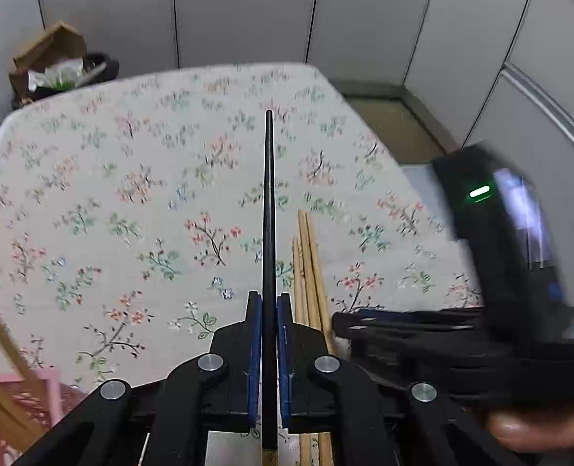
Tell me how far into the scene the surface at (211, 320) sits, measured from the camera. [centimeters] Somewhere near 23.7 cm.
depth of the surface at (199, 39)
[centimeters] 75.0 cm, roughly.
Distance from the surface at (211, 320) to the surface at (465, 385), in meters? Looks like 0.192 m.
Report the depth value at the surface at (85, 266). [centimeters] Roughly 24.4 cm from the viewpoint.
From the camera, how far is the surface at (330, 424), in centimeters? 6.6 cm.
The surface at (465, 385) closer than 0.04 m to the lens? no
